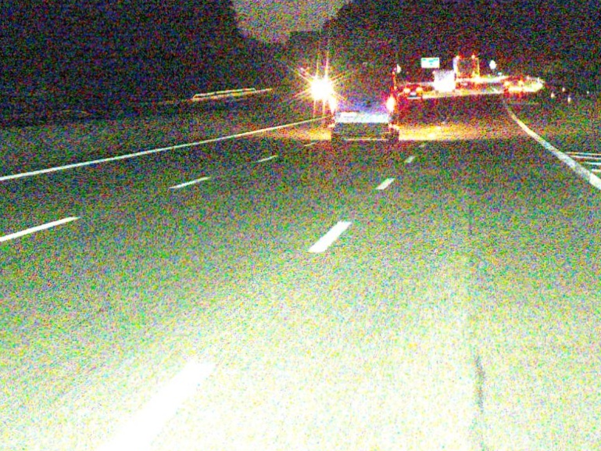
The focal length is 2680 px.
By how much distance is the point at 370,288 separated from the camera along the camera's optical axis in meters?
21.7

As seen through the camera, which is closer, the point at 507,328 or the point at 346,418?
the point at 346,418

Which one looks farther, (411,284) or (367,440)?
(411,284)

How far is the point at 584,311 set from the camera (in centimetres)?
1918

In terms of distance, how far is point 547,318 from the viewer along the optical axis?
61.4 ft

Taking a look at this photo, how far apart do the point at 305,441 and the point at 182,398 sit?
1850 mm

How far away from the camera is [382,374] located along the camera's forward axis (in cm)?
1492

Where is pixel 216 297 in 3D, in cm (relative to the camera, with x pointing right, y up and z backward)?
(-64, -54, -2061)

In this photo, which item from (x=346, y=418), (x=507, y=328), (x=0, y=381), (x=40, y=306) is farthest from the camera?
(x=40, y=306)

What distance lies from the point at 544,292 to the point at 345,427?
28.4ft

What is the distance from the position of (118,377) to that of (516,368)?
2.26 meters

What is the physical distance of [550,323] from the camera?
18249mm

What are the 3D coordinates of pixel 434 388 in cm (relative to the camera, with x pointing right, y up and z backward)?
(71, -86, -1420)

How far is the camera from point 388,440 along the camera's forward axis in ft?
39.5

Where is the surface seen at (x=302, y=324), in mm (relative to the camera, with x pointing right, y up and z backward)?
(12, -666, -18184)

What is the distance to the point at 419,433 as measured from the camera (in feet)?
40.3

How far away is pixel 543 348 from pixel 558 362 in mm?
991

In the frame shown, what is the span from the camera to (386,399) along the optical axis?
45.1 feet

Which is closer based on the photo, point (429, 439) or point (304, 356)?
point (429, 439)

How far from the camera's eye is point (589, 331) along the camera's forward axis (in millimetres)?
17581

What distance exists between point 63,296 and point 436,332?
4123mm

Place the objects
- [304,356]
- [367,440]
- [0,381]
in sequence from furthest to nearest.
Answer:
[304,356]
[0,381]
[367,440]

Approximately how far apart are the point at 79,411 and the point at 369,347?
11.9 ft
